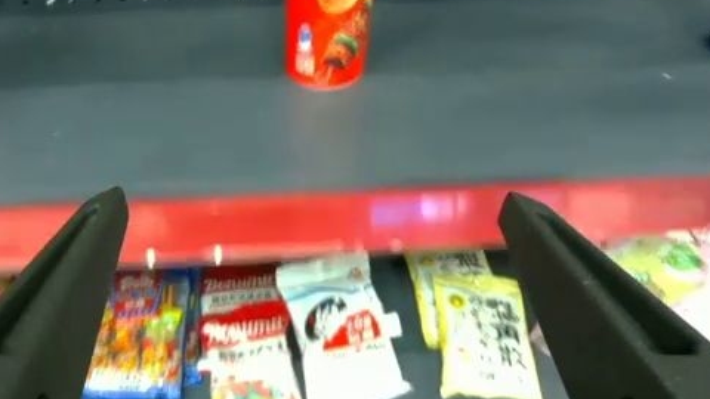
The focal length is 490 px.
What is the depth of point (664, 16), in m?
0.488
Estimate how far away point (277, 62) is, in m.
0.423
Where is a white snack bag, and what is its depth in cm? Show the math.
Location: (345, 328)
Edges: (299, 345), (397, 321)
Span in the image = sqrt((397 - 299)^2 + (345 - 321)^2) = 101 px
Real span: about 14.3 cm
Distance from the camera = focal length * real span / span in the image = 490 * 14.3 / 101 = 69.4 cm
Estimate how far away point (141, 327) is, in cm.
66.8
